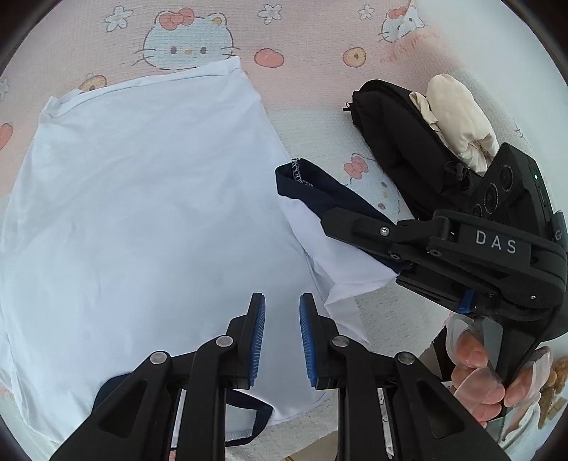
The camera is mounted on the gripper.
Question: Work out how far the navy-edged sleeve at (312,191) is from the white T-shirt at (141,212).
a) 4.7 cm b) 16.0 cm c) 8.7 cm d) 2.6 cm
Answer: b) 16.0 cm

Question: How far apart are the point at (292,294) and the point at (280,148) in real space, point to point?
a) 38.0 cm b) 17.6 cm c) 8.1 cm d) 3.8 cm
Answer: b) 17.6 cm

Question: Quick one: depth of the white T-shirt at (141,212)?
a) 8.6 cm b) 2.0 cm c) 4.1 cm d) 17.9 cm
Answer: d) 17.9 cm

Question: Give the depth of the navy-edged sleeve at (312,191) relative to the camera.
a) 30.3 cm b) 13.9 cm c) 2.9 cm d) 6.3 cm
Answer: b) 13.9 cm

